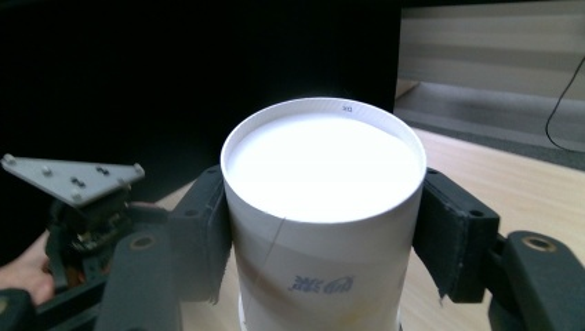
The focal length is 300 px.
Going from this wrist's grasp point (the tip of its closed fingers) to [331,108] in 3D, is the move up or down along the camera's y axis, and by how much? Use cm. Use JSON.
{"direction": "up", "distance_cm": 2.5}

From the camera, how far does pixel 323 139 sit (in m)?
0.088

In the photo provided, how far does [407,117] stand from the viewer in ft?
6.576

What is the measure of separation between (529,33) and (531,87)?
238 millimetres

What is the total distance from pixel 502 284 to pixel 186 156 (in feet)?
2.200

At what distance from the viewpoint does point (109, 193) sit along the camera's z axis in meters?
0.243

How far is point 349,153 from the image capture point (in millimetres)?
83

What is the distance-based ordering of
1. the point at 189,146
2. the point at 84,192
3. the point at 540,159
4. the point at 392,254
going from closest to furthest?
the point at 392,254
the point at 84,192
the point at 189,146
the point at 540,159

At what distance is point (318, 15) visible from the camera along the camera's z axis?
31.70 inches

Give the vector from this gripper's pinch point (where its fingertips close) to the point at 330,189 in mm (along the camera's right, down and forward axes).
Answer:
(0, -1, -40)

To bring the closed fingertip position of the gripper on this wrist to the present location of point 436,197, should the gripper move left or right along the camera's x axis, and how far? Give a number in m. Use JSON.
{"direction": "right", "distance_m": 0.030}

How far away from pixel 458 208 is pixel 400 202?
0.018 m

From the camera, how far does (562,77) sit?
4.103 ft

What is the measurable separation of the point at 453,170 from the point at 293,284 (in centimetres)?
43.8

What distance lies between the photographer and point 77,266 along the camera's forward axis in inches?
9.31

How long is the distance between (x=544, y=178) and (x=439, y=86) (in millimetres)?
1833

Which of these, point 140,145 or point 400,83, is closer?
point 140,145

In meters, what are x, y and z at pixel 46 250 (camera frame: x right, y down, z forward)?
(-0.190, 0.066, 0.230)

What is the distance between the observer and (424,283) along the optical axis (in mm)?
309

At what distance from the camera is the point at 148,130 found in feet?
1.967

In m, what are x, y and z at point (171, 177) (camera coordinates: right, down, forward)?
(-0.267, 0.027, 0.665)

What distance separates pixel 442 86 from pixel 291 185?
224.2cm

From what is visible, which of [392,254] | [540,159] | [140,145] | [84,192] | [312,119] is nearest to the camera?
[392,254]

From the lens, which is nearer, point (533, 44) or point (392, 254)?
point (392, 254)

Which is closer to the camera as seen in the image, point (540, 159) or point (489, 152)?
point (489, 152)

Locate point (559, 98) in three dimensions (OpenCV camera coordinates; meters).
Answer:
(1.171, -0.291, 1.303)

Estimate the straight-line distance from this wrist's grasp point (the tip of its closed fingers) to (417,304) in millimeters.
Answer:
251
